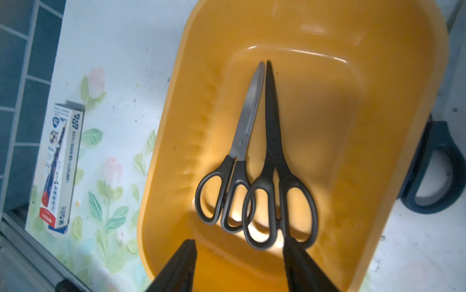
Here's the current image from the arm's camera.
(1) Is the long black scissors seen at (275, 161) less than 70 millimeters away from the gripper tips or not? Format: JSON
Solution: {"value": false}
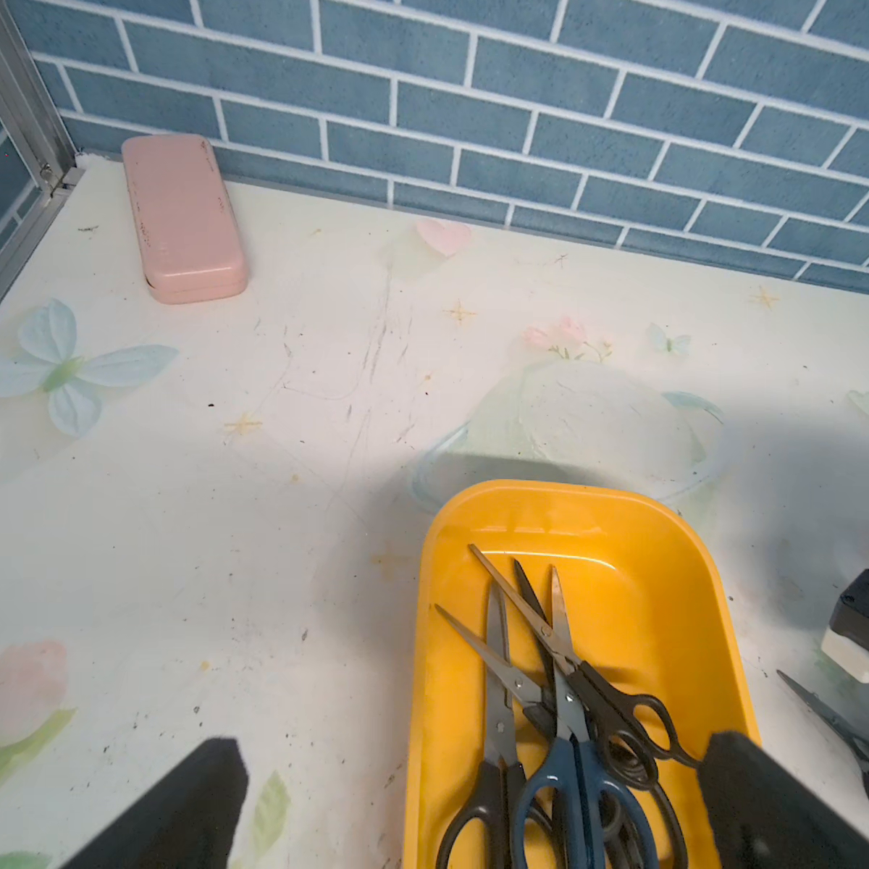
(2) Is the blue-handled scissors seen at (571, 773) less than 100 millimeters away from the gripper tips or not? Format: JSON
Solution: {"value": false}
